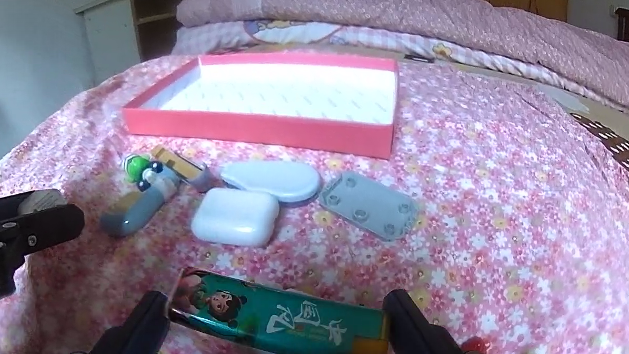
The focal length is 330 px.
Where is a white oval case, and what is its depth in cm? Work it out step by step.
Pixel: (272, 177)
Edge pixels: (223, 180), (323, 183)
Apparent size = √((323 − 223)² + (183 − 180)²) = 100 px
Real size ≈ 7.6 cm
Distance from the camera = focal length × real size ÷ apparent size = 330 × 7.6 ÷ 100 = 25.1 cm
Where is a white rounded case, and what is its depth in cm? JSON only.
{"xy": [236, 217], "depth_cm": 20.5}
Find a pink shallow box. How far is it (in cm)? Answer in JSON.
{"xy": [255, 127], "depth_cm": 27.3}
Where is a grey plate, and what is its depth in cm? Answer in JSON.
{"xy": [369, 206], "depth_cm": 22.2}
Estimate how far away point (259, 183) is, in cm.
23.5
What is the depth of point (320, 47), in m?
0.73
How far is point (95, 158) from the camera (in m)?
0.28
